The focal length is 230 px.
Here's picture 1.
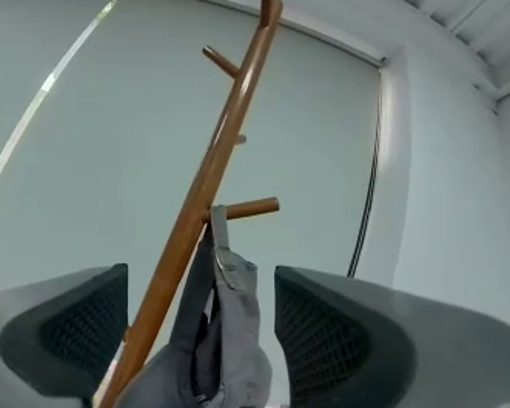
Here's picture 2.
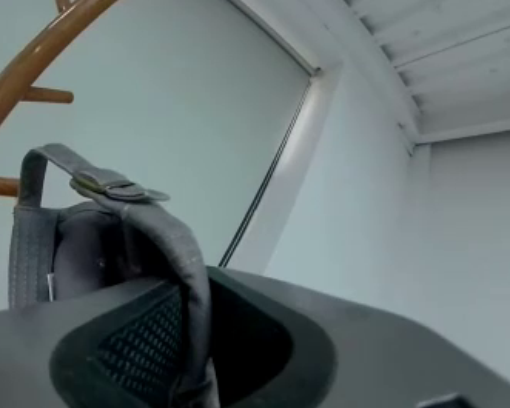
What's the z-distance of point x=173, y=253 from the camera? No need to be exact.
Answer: 91 mm.
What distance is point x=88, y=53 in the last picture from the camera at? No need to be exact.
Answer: 687 mm.
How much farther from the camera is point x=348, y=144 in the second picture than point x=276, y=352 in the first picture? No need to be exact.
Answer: 281 mm.
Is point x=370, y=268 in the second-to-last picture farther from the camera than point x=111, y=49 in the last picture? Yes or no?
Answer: Yes.
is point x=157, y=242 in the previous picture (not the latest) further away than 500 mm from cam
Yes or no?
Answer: Yes.
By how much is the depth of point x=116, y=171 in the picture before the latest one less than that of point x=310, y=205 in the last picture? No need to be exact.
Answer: 236 mm.
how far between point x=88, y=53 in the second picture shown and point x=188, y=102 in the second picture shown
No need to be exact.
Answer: 520 mm.
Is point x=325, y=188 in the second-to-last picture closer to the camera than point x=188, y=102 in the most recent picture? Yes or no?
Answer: No.
